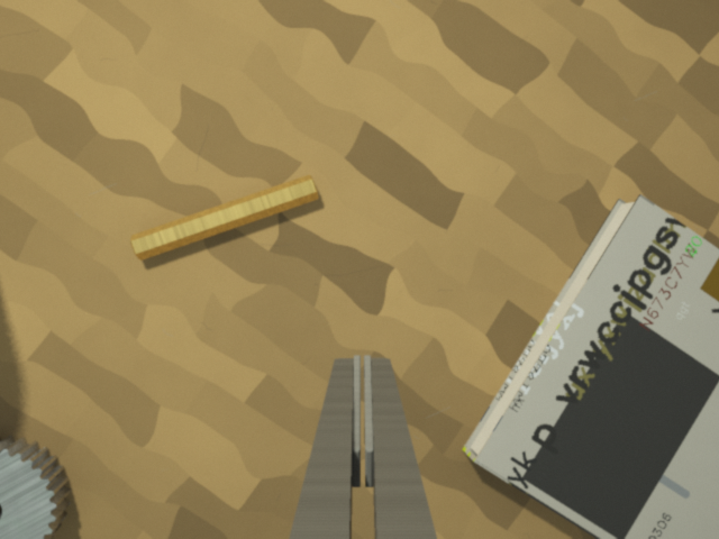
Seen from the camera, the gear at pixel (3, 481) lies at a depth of 22.1 cm.
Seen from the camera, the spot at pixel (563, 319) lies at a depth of 24.3 cm.
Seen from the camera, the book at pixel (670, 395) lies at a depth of 24.8 cm.
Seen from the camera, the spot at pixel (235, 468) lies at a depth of 24.5 cm.
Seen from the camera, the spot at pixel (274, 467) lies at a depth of 24.7 cm.
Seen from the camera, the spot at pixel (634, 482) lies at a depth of 24.7 cm.
